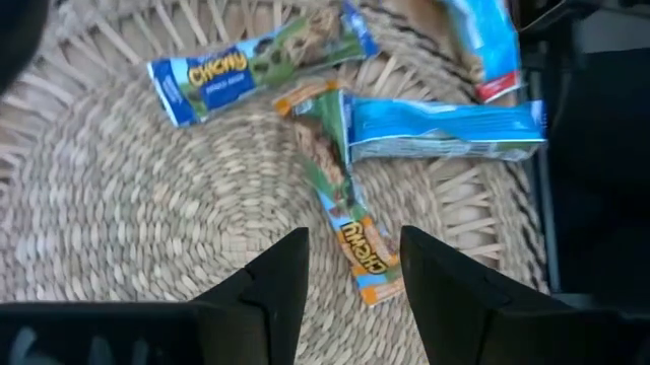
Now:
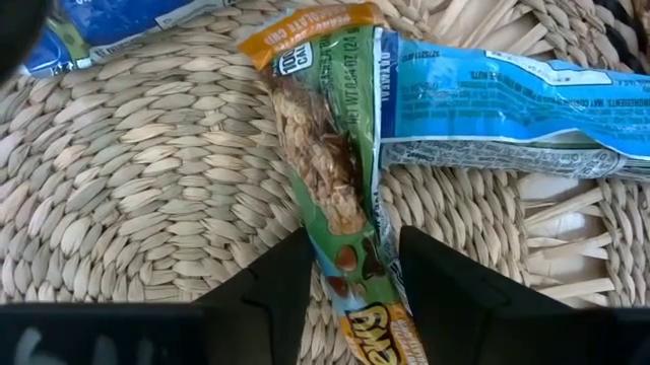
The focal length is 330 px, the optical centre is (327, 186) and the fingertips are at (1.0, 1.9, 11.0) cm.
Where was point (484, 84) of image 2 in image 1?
[395, 113]
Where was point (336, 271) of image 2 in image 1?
[333, 204]
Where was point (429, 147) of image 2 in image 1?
[373, 145]
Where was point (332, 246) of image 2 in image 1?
[330, 190]
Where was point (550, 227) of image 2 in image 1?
[452, 190]
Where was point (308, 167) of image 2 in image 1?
[314, 154]
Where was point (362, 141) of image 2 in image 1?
[340, 142]
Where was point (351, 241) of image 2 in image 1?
[339, 187]
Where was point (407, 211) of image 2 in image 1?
[370, 186]
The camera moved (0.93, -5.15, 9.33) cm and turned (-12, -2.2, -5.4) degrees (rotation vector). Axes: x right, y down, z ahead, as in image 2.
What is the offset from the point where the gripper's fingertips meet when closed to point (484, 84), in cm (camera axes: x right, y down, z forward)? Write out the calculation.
Same point in image 1: (395, 113)
Lens distortion: small
Without the rotation = (395, 113) rotated by (12, 2.2, 5.4) degrees = (424, 43)
Disparity in x = 424 - 484 = -60 px
Pixels from centre = 424 - 327 = 97 px
Depth = (focal length · move right - pixels from centre · move ahead) / disparity = (330 · 0.93 - 97 · 9.33) / (-60) = (306.9 - 905.01) / (-60) = -598.11 / (-60) = 10.0 cm
Right of the camera = (x - centre x) · depth / focal length = (484 - 327) · 10.0 / 330 = 4.8 cm
Down from the camera = (y - centre y) · depth / focal length = (84 - 186) · 10.0 / 330 = -3.1 cm
From the fingertips = (right, down, depth) - fingertips = (4.8, -3.1, 10.0) - (1.0, 1.9, 11.0) = (3.8, -5.0, -1.0) cm
Is that point where the fingertips would close? no
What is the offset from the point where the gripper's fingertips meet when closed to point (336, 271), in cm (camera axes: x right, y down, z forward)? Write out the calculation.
Same point in image 1: (333, 204)
Lens distortion: small
Without the rotation = (333, 204) rotated by (12, 2.2, 5.4) degrees = (347, 136)
Disparity in y = 136 - 271 = -135 px
Pixels from centre = 136 - 186 = -50 px
Depth = (focal length · move down - pixels from centre · move ahead) / disparity = (330 · (-5.15) - (-50) · 9.33) / (-135) = (-1699.5 - (-466.5)) / (-135) = -1233 / (-135) = 9.1 cm
Right of the camera = (x - centre x) · depth / focal length = (336 - 327) · 9.1 / 330 = 0.2 cm
Down from the camera = (y - centre y) · depth / focal length = (271 - 186) · 9.1 / 330 = 2.3 cm
From the fingertips = (right, down, depth) - fingertips = (0.2, 2.3, 9.1) - (1.0, 1.9, 11.0) = (-0.8, 0.4, -1.9) cm
Is that point where the fingertips would close? yes
